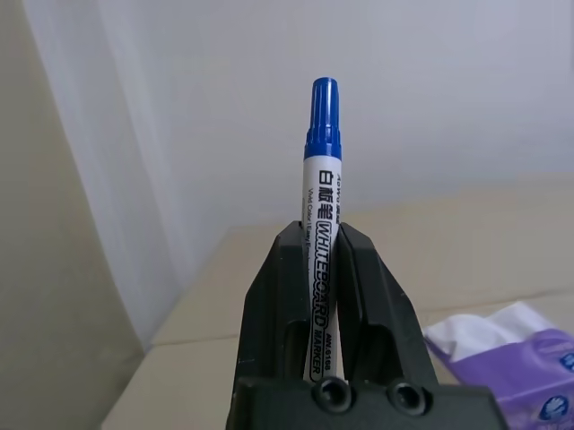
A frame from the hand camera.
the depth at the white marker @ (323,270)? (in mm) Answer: 114 mm
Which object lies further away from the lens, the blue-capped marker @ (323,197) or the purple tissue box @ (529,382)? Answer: The purple tissue box
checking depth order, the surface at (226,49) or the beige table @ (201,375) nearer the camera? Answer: The beige table @ (201,375)
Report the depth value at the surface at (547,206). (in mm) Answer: 677 mm
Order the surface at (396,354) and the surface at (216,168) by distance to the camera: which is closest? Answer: The surface at (396,354)
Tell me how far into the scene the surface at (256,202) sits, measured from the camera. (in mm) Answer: 983 mm
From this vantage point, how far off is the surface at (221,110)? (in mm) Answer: 911 mm
